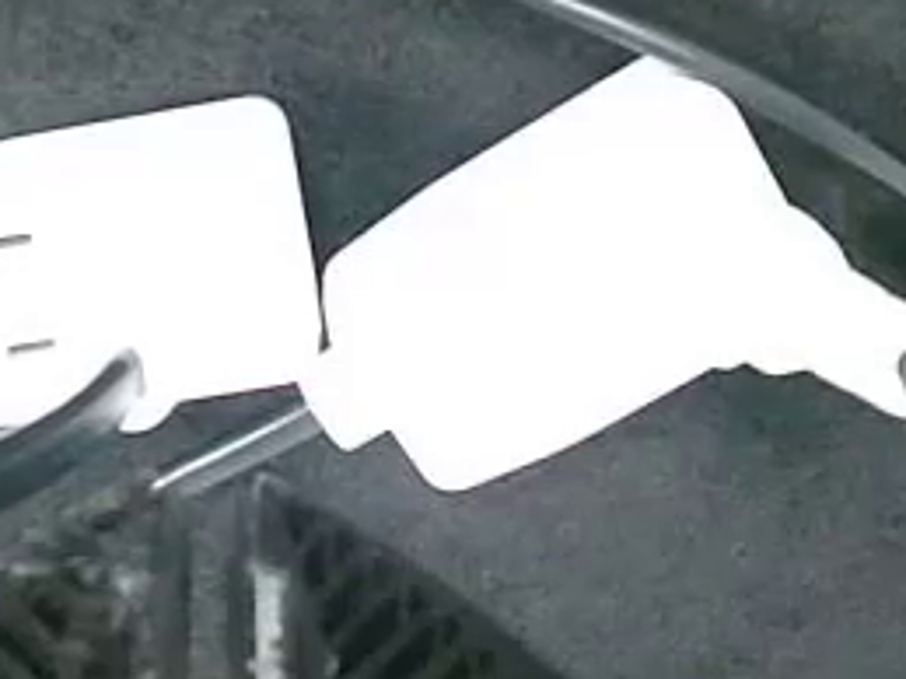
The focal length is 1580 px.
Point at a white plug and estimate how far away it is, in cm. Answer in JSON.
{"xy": [592, 313], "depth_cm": 16.7}
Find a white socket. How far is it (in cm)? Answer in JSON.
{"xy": [68, 264], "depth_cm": 17.0}
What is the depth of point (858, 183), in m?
0.18
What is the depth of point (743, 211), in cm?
16.0
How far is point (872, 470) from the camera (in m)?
0.20
